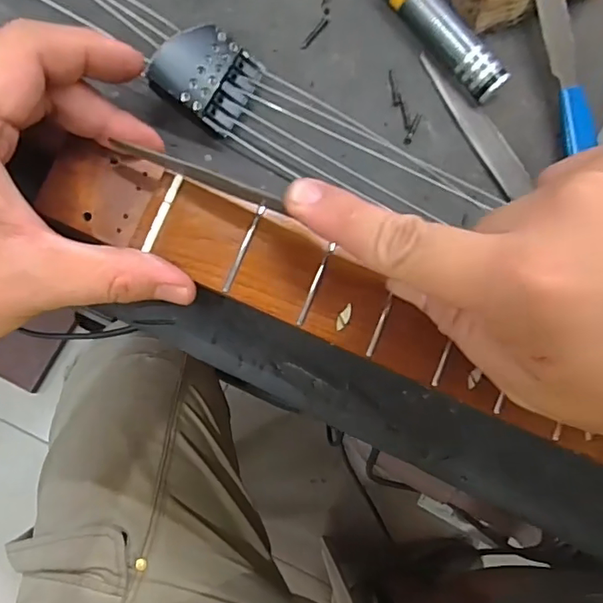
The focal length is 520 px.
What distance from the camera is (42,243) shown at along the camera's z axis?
0.191 metres

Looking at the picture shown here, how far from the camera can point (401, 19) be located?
0.959 ft

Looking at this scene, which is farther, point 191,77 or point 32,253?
point 191,77

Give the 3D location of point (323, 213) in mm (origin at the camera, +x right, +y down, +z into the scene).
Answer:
(7, -31, 198)

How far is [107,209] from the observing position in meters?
0.227

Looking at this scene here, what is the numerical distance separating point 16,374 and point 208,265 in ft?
2.786

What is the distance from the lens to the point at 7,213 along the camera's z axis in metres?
0.181

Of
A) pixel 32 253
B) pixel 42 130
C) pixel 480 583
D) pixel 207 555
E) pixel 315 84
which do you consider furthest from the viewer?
pixel 480 583

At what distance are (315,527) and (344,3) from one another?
2.895 feet

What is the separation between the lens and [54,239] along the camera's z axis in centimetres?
19.3

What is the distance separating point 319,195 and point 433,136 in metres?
0.115

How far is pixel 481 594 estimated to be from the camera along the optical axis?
644 mm

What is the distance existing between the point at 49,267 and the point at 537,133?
0.823 ft

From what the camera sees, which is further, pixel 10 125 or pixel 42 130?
pixel 42 130

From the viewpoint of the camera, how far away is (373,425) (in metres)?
0.256

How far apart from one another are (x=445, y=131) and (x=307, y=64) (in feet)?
0.258

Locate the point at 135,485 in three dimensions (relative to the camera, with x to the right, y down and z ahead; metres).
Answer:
(-0.137, 0.152, 0.402)

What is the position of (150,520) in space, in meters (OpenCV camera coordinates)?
(-0.124, 0.178, 0.396)

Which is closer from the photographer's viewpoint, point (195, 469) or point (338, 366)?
point (338, 366)

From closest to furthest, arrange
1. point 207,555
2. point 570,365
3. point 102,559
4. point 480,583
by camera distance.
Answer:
point 570,365 < point 102,559 < point 207,555 < point 480,583

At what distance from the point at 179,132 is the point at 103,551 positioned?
0.311 metres

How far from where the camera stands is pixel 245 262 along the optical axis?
0.224 metres

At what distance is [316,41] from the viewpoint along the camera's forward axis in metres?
0.283
